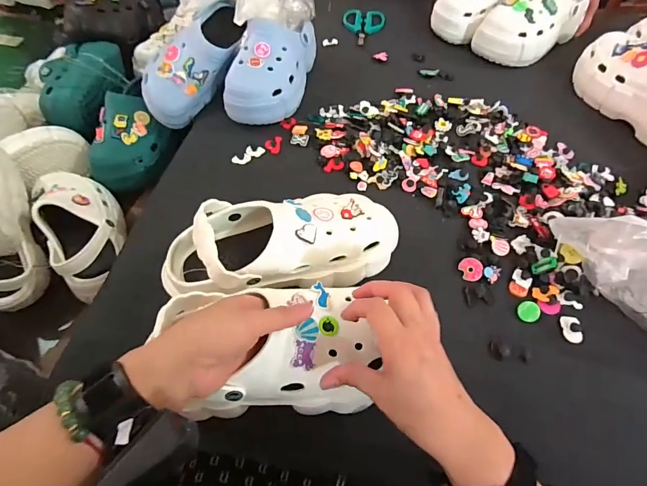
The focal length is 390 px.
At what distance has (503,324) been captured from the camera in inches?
18.05

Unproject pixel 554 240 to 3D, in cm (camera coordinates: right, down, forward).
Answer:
(29.6, -0.3, 50.2)

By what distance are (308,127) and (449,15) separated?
0.39 metres

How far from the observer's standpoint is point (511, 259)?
1.653 ft

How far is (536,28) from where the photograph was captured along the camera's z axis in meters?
0.70

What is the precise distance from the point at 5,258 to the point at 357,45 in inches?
27.81

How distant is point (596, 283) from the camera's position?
18.14 inches

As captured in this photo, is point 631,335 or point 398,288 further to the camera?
point 631,335

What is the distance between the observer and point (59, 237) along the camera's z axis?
549 millimetres

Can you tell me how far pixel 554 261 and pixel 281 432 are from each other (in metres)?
0.44

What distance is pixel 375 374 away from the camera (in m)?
0.32

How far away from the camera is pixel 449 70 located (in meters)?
0.74

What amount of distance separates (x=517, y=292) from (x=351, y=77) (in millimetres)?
486

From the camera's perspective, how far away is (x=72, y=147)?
2.177 ft

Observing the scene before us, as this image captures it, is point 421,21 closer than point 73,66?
No

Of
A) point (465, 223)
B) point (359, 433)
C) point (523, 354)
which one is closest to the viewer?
point (523, 354)

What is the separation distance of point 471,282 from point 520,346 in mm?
89

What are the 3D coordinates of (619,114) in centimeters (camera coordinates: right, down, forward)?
(49.0, -21.2, 64.8)

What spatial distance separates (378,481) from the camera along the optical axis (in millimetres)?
567

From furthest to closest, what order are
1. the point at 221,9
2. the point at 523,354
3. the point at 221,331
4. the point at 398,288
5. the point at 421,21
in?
the point at 421,21
the point at 221,9
the point at 523,354
the point at 398,288
the point at 221,331

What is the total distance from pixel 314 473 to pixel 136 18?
982mm

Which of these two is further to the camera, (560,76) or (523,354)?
(560,76)

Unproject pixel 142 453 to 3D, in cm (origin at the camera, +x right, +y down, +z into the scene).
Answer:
(-11.8, 13.6, 25.5)
